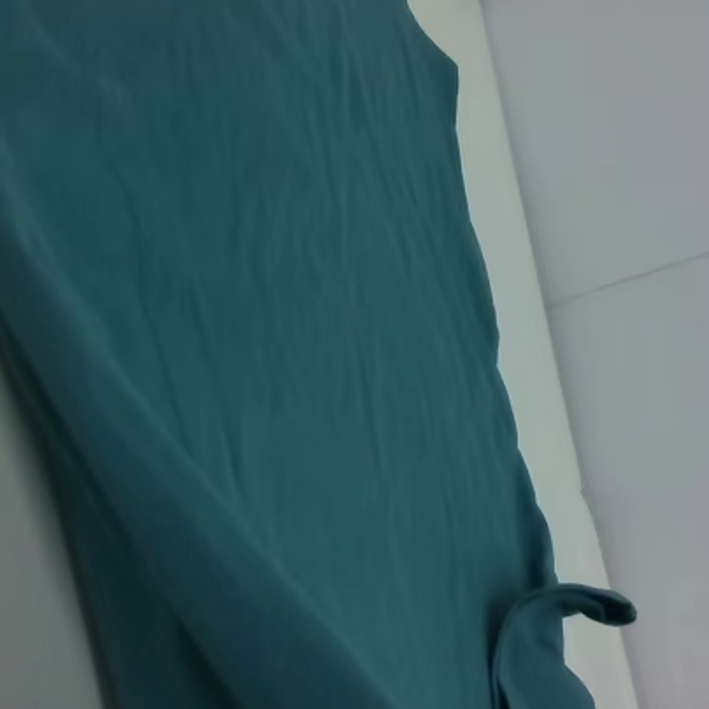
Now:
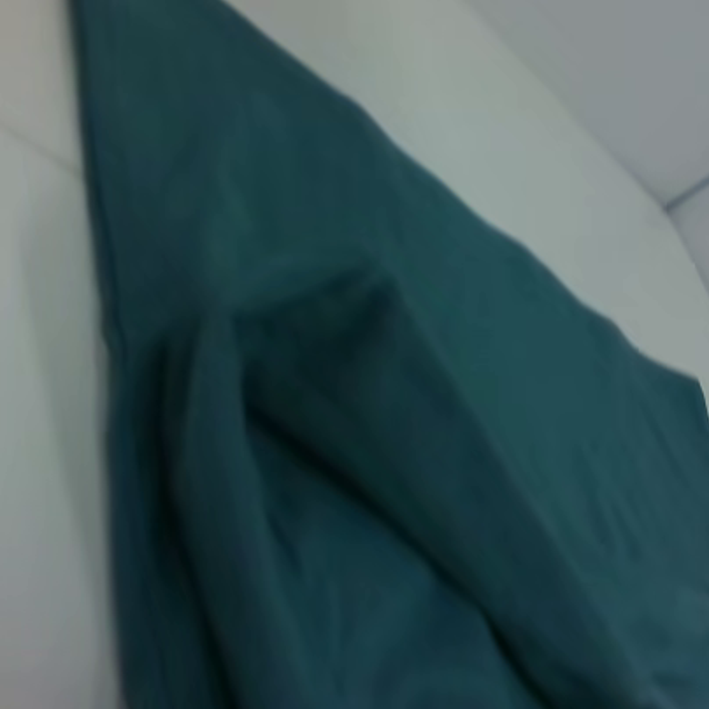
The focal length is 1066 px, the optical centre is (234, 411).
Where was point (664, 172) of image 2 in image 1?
out of view
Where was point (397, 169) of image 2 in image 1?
out of view
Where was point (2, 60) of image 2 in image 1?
out of view
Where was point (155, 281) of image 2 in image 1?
out of view
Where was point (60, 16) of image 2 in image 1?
out of view
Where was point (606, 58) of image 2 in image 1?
out of view
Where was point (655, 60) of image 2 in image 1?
out of view
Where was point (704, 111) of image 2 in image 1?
out of view
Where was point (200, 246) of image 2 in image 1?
out of view
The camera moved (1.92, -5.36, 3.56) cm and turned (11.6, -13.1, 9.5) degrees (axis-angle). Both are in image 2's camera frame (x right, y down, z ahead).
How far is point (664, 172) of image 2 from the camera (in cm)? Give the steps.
Match in image 1: out of view, so can't triangulate
Depth ≈ 105.1 cm
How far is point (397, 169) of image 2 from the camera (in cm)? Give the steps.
Match in image 1: out of view, so can't triangulate
Depth ≈ 50.9 cm
